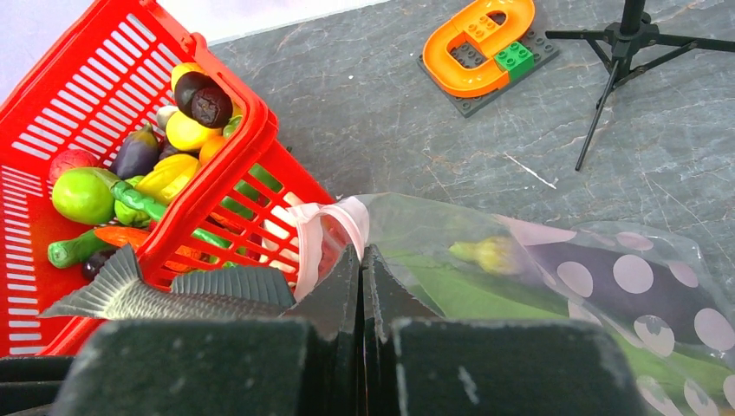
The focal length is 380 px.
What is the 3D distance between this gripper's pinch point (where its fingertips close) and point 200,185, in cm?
13.9

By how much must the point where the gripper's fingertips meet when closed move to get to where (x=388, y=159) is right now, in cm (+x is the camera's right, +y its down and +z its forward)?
(3.1, -8.0, 33.2)

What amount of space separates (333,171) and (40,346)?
354mm

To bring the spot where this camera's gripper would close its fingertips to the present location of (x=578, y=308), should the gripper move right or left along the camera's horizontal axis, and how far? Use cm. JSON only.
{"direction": "right", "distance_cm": 17.9}

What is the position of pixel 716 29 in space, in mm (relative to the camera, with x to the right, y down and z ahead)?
(346, -177, 368)

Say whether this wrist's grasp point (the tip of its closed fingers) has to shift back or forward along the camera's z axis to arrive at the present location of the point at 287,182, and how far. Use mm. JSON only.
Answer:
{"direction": "forward", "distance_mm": 154}

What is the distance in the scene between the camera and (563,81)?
417mm

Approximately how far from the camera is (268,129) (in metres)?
0.249

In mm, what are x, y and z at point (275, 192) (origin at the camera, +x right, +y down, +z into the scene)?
(-73, -13, 304)

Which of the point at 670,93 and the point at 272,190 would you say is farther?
the point at 670,93

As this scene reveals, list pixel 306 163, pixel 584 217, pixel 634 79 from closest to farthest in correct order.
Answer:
pixel 584 217, pixel 634 79, pixel 306 163

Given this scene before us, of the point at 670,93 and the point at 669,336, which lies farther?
the point at 670,93

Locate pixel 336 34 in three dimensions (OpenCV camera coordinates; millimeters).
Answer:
(-49, -296, 630)

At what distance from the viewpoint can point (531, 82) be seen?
43.4 cm

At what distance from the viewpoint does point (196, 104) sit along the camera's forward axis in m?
0.466

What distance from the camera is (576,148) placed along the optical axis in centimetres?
38.3

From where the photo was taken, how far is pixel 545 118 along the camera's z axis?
0.410 meters

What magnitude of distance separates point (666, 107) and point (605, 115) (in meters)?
0.051

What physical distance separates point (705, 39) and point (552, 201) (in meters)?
0.193

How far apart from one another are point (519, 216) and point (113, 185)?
0.454 m

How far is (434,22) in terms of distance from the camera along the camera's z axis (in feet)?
1.775

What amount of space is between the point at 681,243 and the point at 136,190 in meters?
0.558

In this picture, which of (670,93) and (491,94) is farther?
(491,94)

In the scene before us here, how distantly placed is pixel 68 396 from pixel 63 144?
0.668 metres

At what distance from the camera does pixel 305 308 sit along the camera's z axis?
3.31 inches

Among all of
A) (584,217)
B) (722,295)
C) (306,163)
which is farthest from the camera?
(306,163)

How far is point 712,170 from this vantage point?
32.4 centimetres
